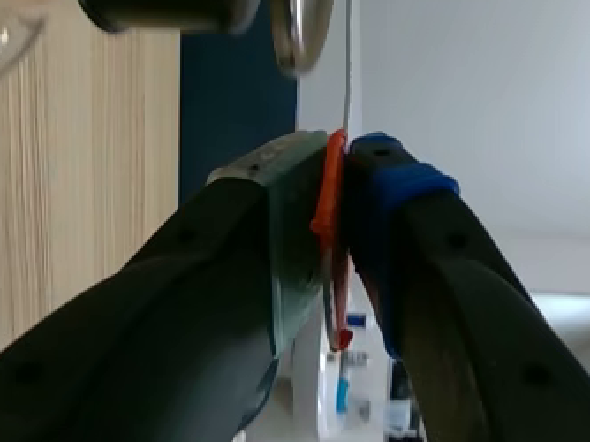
**Question:** Depth of point (46, 128) from the viewer?
**Answer:** Estimated at 349 mm.

**Question:** Tell me which of point (465, 36) and point (80, 182) sits nearer to the lens.
**Answer:** Point (80, 182) is closer to the camera.

**Question:** Point (142, 15) closer than 60 mm to the lens?
**Answer:** no

**Question:** How far away does point (108, 45) sit from the point where this was shot?
**Answer:** Its depth is about 406 mm.

**Question:** what is distance of point (103, 184) to the camera
**Answer:** Roughly 420 mm from the viewpoint.

